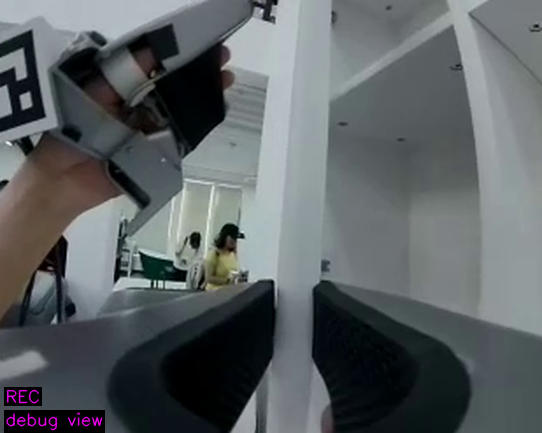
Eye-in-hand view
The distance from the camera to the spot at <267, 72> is 1486 millimeters.
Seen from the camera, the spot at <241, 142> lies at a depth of 3240 millimeters.
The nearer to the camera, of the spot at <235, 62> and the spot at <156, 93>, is the spot at <156, 93>.
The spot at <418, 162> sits 434 millimeters from the camera.
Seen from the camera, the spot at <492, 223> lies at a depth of 121 millimeters.
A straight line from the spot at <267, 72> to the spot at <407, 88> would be 1465 millimeters long.
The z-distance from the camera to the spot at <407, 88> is 243 millimeters.
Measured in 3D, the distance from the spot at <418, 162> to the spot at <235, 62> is 1390 millimeters.
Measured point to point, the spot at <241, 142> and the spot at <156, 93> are 3203 millimeters apart.
